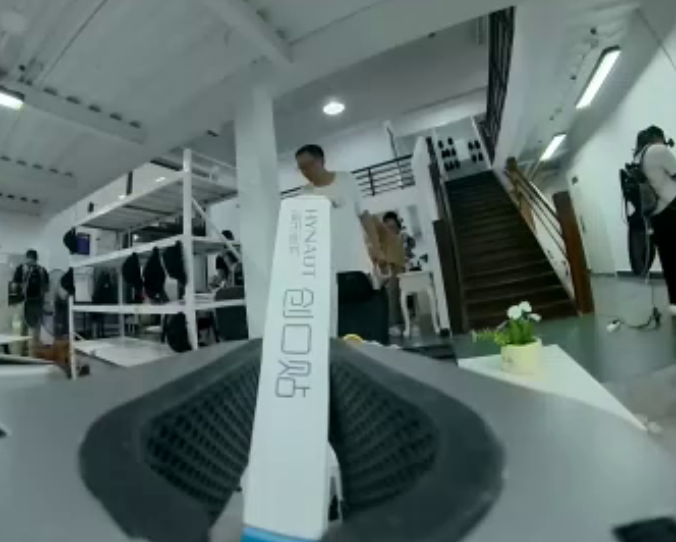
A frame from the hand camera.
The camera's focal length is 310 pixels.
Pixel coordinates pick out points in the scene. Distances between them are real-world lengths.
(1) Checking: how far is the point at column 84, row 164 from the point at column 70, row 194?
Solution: Around 1.10 m.
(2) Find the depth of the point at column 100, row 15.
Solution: It's about 1.21 m away.
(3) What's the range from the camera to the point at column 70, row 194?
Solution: Somewhere near 3.82 m.
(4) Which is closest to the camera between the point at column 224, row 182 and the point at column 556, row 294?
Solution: The point at column 224, row 182 is closest.
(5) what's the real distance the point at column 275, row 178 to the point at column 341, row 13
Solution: They're about 1.34 m apart.
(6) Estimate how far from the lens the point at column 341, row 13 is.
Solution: Looks like 1.70 m.
